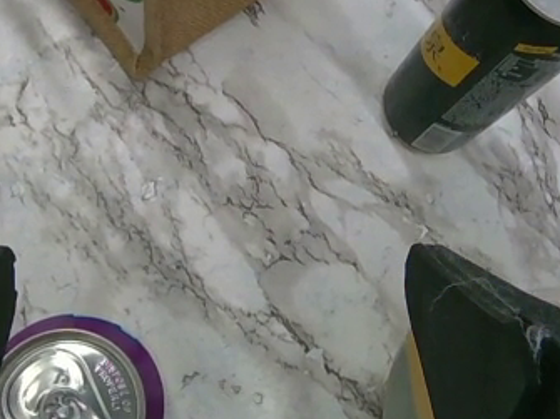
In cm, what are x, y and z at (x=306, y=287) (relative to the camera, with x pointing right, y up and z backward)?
(1.4, -4.1, -35.4)

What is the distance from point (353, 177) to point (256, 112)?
6.5cm

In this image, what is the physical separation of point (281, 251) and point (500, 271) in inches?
4.87

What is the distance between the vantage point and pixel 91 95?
1.161ft

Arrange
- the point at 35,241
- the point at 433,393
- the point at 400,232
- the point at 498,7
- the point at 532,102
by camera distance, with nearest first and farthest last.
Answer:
the point at 433,393, the point at 498,7, the point at 35,241, the point at 400,232, the point at 532,102

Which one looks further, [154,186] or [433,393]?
[154,186]

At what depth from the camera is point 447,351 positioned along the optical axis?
0.413 feet

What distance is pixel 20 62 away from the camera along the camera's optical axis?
1.150ft

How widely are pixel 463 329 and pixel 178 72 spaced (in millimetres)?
282

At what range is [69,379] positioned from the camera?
0.22 metres

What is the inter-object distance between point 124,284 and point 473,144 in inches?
8.39

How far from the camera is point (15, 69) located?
35.0 cm

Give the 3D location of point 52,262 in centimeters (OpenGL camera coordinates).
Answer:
(-11.7, -2.7, -33.3)

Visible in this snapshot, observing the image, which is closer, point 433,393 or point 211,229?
point 433,393

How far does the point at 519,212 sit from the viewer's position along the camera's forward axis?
384mm

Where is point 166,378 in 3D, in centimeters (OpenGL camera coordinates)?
(-5.7, -8.5, -33.2)

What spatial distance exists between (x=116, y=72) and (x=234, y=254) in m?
0.12

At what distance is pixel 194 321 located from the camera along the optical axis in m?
0.34

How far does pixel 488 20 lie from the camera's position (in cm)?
25.8

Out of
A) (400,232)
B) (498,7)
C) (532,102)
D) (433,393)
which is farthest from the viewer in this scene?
(532,102)

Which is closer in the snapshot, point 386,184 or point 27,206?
point 27,206

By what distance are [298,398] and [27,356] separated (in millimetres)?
161

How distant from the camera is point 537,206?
387 mm
